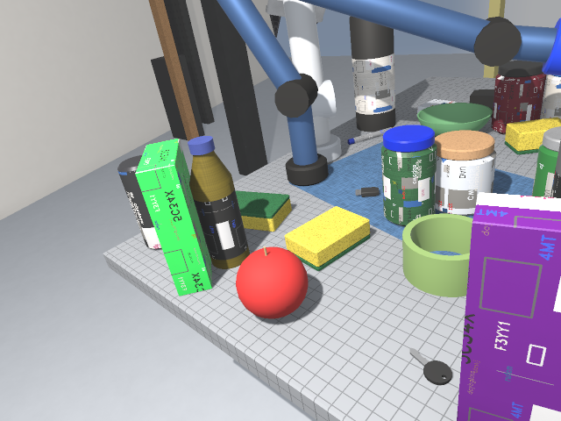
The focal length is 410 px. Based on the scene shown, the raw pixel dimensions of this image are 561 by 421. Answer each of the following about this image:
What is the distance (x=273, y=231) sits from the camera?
0.605 m

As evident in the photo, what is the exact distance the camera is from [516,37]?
0.547 m

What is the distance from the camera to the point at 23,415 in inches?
48.93

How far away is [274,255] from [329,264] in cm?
11.2

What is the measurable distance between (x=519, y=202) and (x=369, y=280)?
0.256 metres

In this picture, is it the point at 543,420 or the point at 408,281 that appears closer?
the point at 543,420

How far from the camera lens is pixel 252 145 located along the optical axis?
2.504 meters

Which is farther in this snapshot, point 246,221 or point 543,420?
point 246,221

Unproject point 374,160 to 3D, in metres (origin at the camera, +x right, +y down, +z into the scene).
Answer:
(0.178, -0.095, 0.775)

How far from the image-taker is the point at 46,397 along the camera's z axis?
4.224 ft

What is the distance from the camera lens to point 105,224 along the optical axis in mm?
2302

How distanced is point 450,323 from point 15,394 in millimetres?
1455

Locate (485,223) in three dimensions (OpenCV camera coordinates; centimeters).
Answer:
(11.4, 0.7, 22.7)

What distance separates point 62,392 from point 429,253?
1324 mm

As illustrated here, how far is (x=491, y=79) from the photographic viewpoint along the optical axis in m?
1.127

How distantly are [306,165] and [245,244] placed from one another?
227 millimetres

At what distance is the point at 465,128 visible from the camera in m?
0.758

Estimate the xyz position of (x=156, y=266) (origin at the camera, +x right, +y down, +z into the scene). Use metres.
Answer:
(-0.174, 0.078, 0.574)

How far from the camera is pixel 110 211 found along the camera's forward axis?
2.435 meters

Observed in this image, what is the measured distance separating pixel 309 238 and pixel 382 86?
48.5cm

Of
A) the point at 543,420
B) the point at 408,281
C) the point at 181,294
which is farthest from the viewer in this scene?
the point at 181,294

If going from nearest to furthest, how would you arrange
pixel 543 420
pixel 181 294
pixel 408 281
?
pixel 543 420 → pixel 408 281 → pixel 181 294

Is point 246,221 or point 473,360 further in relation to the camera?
point 246,221
